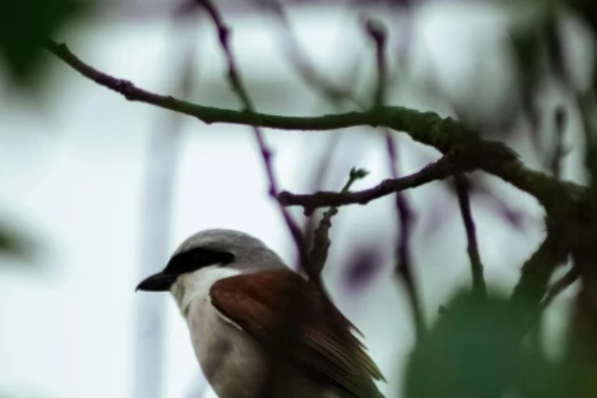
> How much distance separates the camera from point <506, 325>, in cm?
83.2 cm.
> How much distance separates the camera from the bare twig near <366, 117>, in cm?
112.0 cm.
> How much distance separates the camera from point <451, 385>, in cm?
82.1 cm.
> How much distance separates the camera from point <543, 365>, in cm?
82.7 cm.
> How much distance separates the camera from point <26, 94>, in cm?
75.0 cm.
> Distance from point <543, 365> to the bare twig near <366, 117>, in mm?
323 mm.
